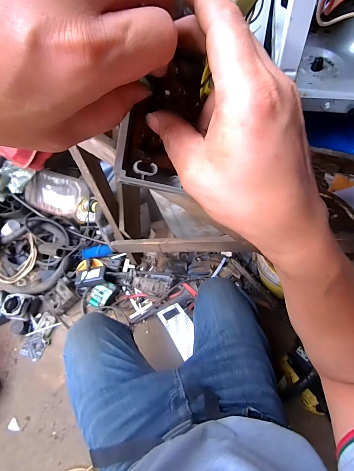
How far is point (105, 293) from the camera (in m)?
0.97
